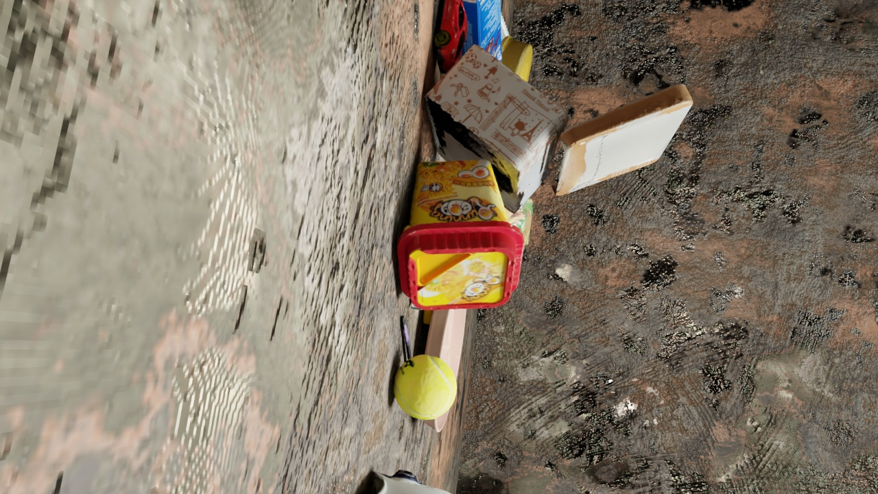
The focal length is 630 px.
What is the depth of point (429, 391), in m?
0.614
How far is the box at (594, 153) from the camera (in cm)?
68.4
